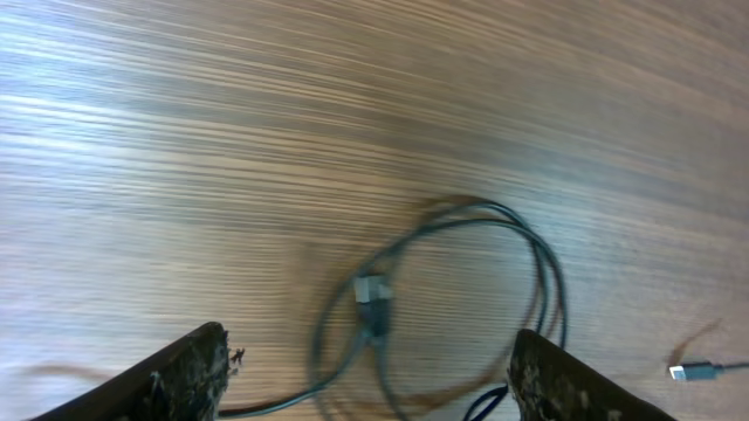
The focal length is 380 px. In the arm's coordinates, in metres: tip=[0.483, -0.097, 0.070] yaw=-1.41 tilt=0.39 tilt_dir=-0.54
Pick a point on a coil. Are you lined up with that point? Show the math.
Coil: at (373, 290)
Spot straight below the gripper: (327, 257)
Error right in the picture ≈ 0.022 m
Error up in the picture ≈ -0.018 m
Picture right, in the arm's axes = (cos(yaw), sin(yaw)) = (cos(-1.41), sin(-1.41)) = (0.160, -0.987)
Picture up, in the arm's axes = (-sin(yaw), cos(yaw)) = (0.987, 0.160)
Move = error right * picture right + error up * picture up = 0.022 * (0.160, -0.987) + (-0.018) * (0.987, 0.160) = (-0.014, -0.025) m
Target = tip + move = (0.483, -0.097) + (-0.014, -0.025) = (0.469, -0.122) m
Distance to move = sqrt((-0.014)^2 + (-0.025)^2) = 0.029 m
Lined up (within 0.02 m)? 0.029 >= 0.02, so no
